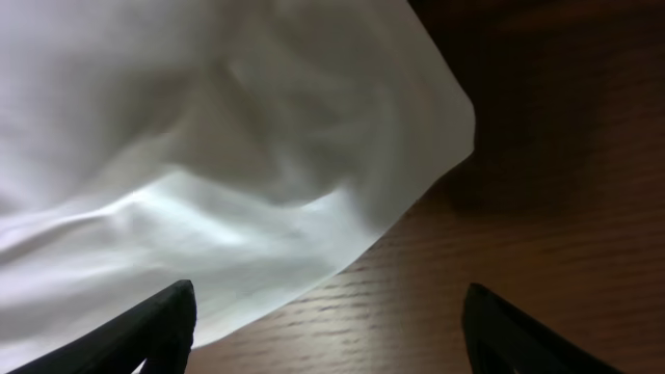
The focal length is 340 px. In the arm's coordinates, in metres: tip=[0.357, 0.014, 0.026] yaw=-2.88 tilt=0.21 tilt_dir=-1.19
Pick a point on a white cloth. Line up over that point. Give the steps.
White cloth: pixel (232, 130)
Where the gripper would land: (331, 264)
Error right in the picture ≈ -0.033 m
Error up in the picture ≈ 0.048 m
Picture right, in the arm's axes = (cos(yaw), sin(yaw)) = (cos(-2.88), sin(-2.88)) = (-0.966, -0.259)
Picture up, in the arm's axes = (-sin(yaw), cos(yaw)) = (0.259, -0.966)
Move = error right × picture right + error up × picture up = -0.033 × (-0.966, -0.259) + 0.048 × (0.259, -0.966) = (0.044, -0.038) m
Target = tip + move = (0.357, 0.014) + (0.044, -0.038) = (0.401, -0.024) m
Length of the move = √(0.044² + (-0.038)²) = 0.058 m
Lined up already (within 0.02 m)? 0.058 ≥ 0.02, so no
